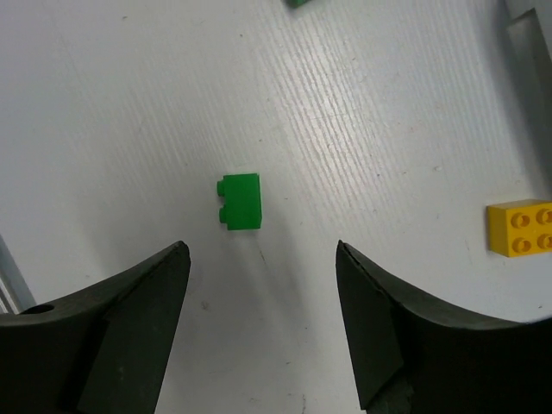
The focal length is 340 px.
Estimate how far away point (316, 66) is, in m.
0.21
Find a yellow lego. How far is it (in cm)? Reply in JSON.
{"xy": [523, 228], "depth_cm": 20.8}
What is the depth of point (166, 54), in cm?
20.9
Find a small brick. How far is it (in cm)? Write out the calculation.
Location: (239, 203)
Edge pixels: (237, 174), (241, 229)
Size in pixels = sqrt((241 - 237)**2 + (229 - 174)**2) = 55 px
True size ~ 3.1 cm
Distance from the camera = focal length * true size / size in pixels = 340 * 3.1 / 55 = 19.2 cm
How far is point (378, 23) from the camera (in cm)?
20.8
